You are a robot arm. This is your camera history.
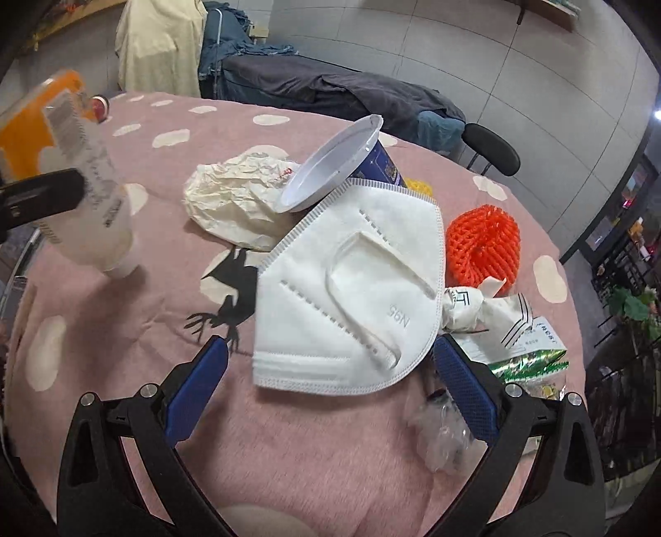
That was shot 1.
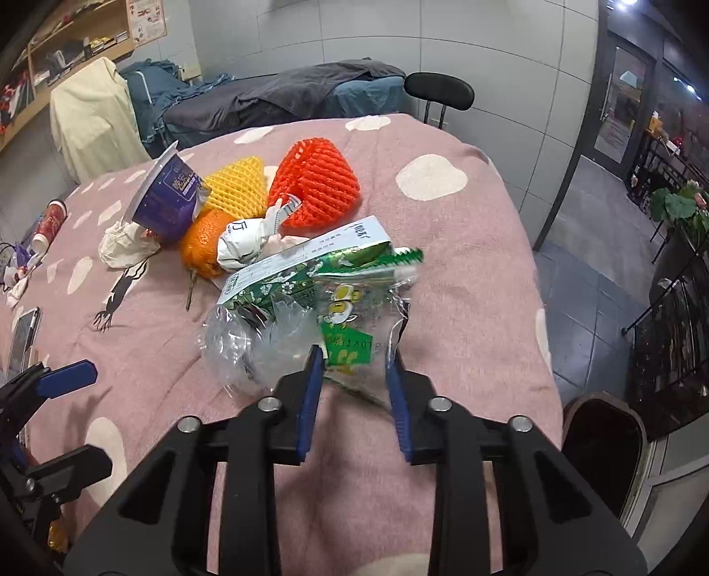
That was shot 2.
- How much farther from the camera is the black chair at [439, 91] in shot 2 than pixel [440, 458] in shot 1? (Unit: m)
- 0.726m
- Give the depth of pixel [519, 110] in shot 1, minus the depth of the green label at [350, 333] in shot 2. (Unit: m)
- 0.631m
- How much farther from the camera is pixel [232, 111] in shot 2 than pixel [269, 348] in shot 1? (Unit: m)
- 0.628m
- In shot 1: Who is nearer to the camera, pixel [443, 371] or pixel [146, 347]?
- pixel [443, 371]
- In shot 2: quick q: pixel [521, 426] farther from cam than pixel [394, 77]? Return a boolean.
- false
